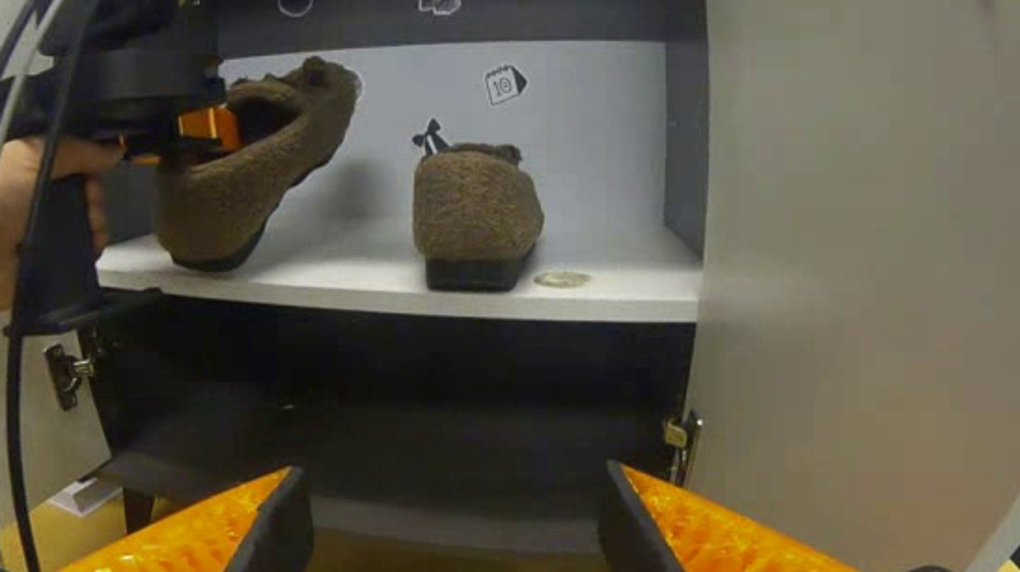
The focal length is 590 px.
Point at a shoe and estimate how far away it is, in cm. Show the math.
Location: (478, 196)
Edges: (413, 217), (543, 217)
Size in pixels = 543 - 413 = 130 px
Actual size ≈ 8.0 cm
Depth = focal length · actual size / size in pixels = 590 · 8.0 / 130 = 36.3 cm
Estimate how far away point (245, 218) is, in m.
0.367
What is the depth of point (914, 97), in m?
0.126
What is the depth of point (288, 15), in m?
0.602
